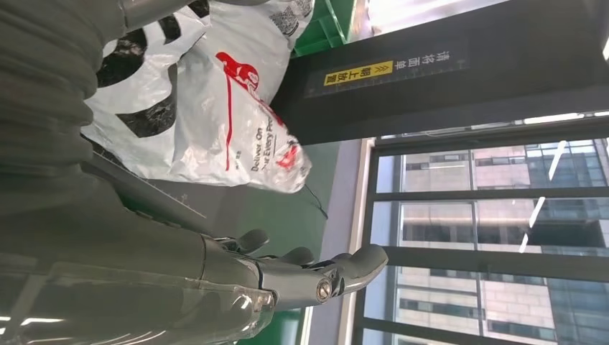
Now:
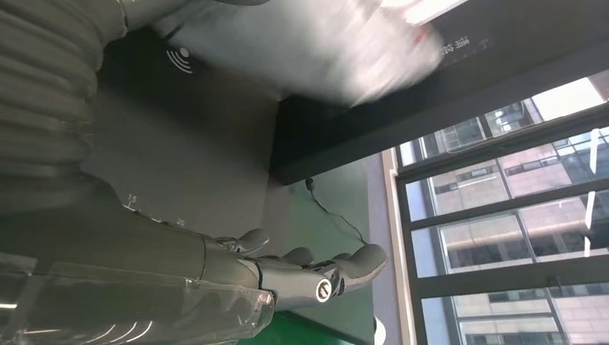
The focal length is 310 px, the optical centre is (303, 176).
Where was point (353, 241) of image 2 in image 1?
[312, 210]
